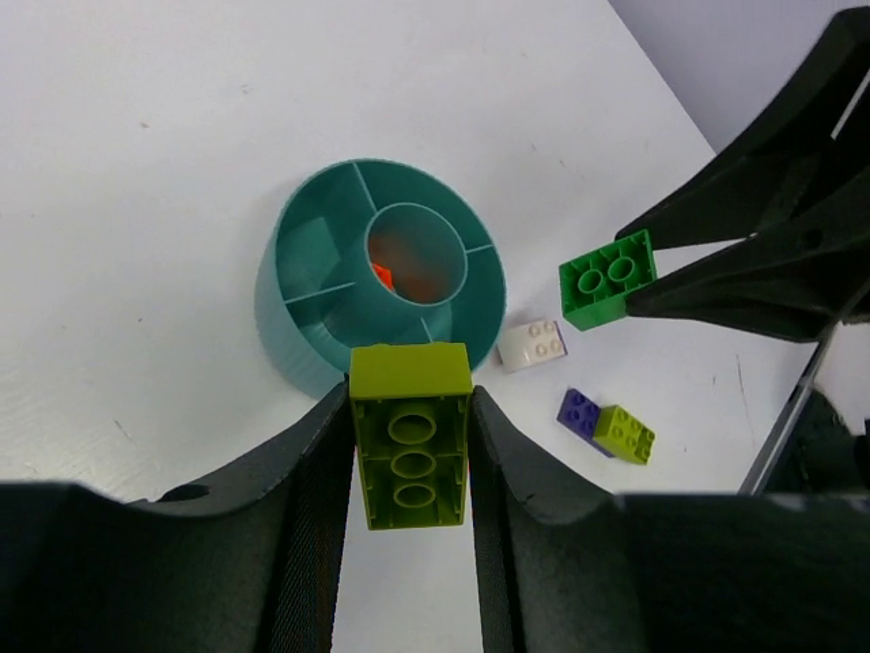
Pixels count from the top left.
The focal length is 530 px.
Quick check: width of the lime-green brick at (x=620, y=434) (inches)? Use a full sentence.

The estimated width of the lime-green brick at (x=620, y=434) is 1.4 in.

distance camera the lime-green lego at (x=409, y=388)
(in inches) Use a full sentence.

The lime-green lego at (x=409, y=388) has a depth from the camera of 5.2 in.

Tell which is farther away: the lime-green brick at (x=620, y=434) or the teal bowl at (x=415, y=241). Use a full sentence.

Between the teal bowl at (x=415, y=241) and the lime-green brick at (x=620, y=434), the one that lies farther from the camera is the lime-green brick.

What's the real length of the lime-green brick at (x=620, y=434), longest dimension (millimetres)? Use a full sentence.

At its longest, the lime-green brick at (x=620, y=434) measures roughly 52 mm.

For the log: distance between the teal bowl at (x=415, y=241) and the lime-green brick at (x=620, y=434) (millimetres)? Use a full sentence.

A straight line from the teal bowl at (x=415, y=241) to the lime-green brick at (x=620, y=434) would be 244 mm long.

